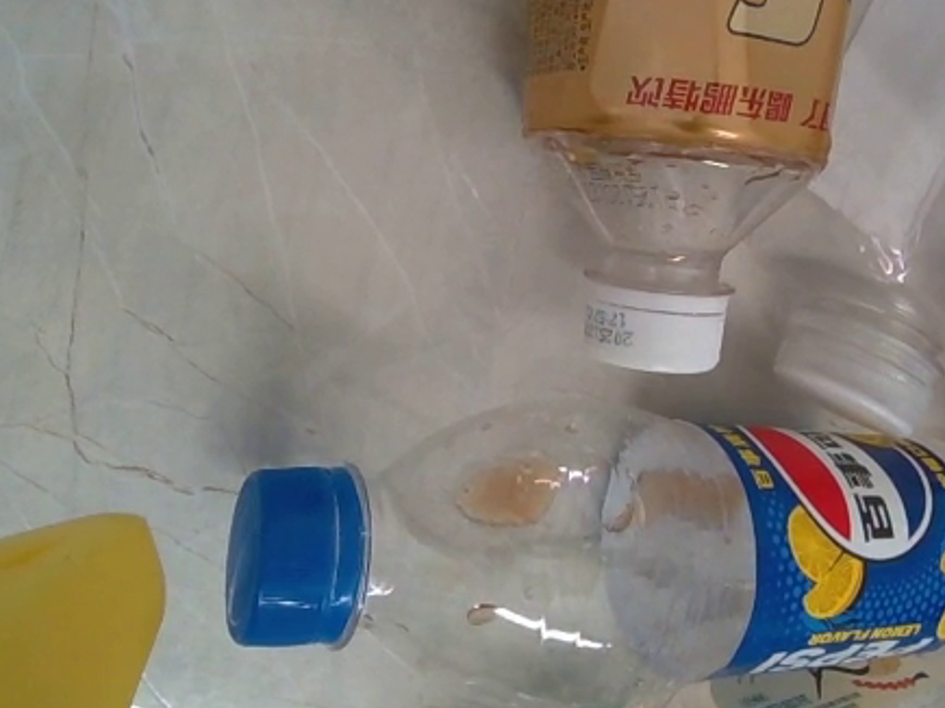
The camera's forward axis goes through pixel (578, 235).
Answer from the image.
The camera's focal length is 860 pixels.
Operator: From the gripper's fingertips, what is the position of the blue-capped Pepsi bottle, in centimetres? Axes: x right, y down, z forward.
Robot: (-0.5, 2.4, 6.3)
